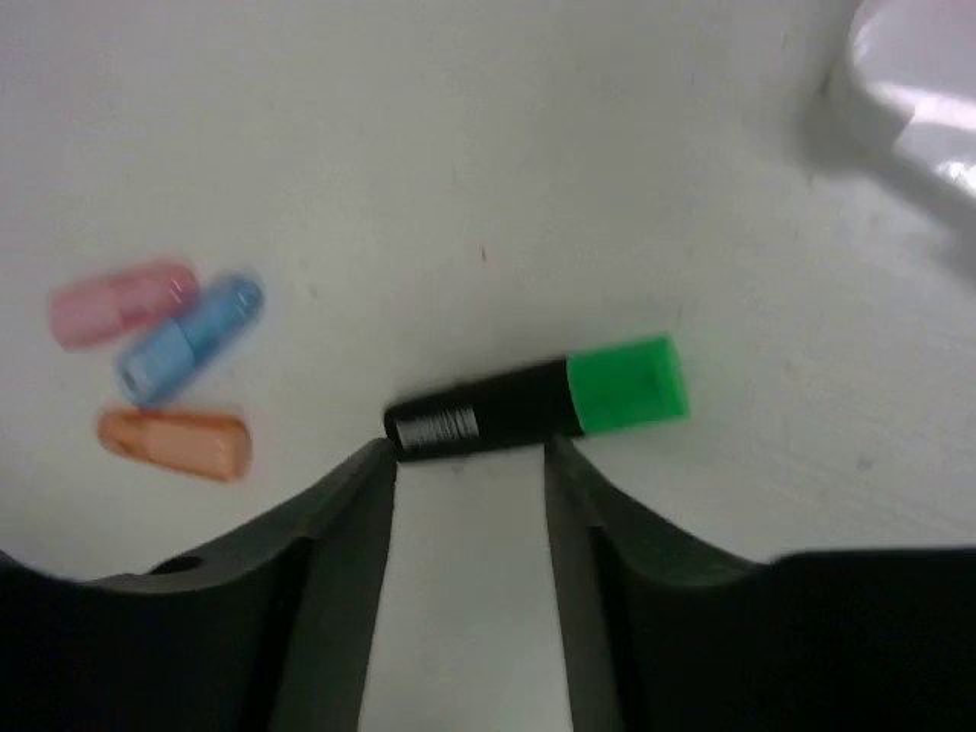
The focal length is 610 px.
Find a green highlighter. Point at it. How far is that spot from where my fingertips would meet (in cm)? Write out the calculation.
Where the fingertips would meet: pixel (469, 448), depth: about 14.9 cm
Green highlighter: pixel (618, 388), depth: about 18.3 cm
Forward = object depth - fingertip depth = 18.3 - 14.9 = 3.4 cm
Right of the fingertips: about 4.4 cm
Down from the fingertips: about -1.4 cm
Straight-line distance = sqrt(forward^2 + right^2 + down^2) = sqrt(3.4^2 + 4.4^2 + (-1.4)^2) = 5.7 cm
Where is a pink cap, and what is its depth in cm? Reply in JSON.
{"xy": [89, 311], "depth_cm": 26.5}
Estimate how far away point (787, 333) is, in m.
0.177
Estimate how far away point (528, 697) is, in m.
0.223
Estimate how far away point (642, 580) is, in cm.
6.0
